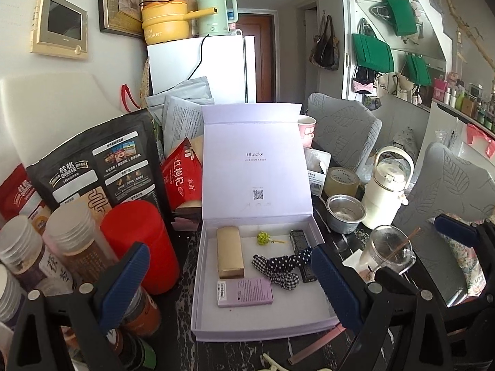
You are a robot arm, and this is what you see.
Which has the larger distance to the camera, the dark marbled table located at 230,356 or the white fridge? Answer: white fridge
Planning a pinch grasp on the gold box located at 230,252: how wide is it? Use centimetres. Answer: 4.4
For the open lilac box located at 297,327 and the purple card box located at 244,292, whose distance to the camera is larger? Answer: purple card box
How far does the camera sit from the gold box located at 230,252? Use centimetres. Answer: 35.7
